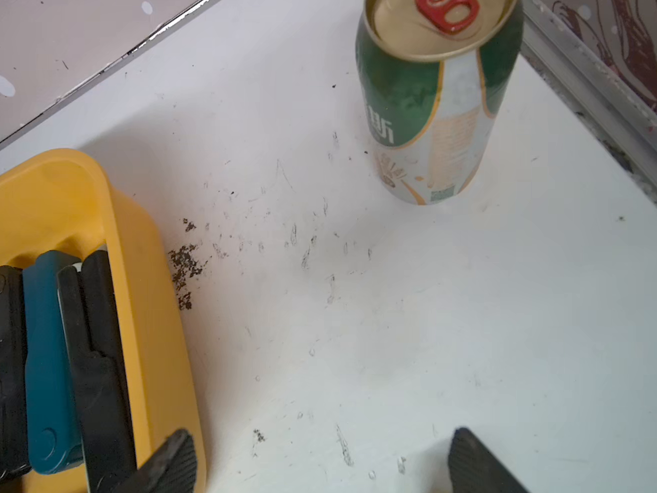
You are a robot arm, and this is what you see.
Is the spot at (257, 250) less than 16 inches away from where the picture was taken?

yes

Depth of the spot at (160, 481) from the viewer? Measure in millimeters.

75

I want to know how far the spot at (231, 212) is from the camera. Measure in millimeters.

258

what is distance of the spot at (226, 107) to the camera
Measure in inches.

11.2

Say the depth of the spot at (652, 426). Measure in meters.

0.170

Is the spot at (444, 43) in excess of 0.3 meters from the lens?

no

